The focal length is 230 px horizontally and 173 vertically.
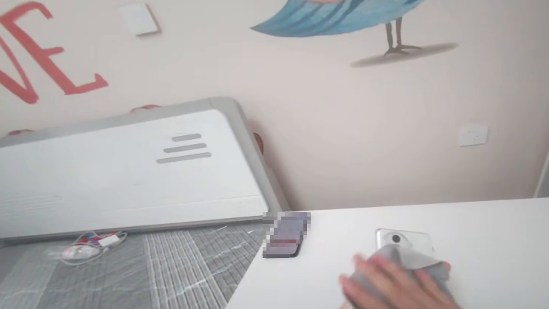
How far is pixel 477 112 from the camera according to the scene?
690 millimetres

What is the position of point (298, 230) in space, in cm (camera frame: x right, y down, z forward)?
(5.5, 23.2, 51.5)

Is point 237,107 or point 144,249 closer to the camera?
point 237,107

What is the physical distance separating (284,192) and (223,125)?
0.39m

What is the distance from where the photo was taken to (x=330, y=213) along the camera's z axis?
21.05 inches

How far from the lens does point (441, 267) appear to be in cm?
20.7

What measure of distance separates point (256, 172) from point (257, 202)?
157 mm

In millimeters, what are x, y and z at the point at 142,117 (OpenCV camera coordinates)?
(-411, -153, 884)

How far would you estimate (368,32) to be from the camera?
679 mm

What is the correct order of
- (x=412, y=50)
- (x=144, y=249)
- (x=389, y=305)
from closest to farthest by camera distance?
(x=389, y=305), (x=412, y=50), (x=144, y=249)

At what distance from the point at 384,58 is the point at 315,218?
63.8cm

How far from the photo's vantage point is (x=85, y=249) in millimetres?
1052

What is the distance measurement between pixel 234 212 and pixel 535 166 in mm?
1130

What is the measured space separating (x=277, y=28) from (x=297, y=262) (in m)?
0.80

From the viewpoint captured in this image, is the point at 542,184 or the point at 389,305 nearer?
the point at 389,305

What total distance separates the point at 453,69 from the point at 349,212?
26.38 inches

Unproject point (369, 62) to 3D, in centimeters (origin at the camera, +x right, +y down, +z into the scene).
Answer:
(28.1, -35.8, 69.4)

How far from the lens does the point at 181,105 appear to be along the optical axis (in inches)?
32.72

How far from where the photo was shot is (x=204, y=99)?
31.27 inches

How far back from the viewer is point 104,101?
96.3 cm

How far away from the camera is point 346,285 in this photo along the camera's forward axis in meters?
0.19

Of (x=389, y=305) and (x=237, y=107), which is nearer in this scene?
(x=389, y=305)

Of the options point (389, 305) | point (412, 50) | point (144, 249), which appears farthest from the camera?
point (144, 249)
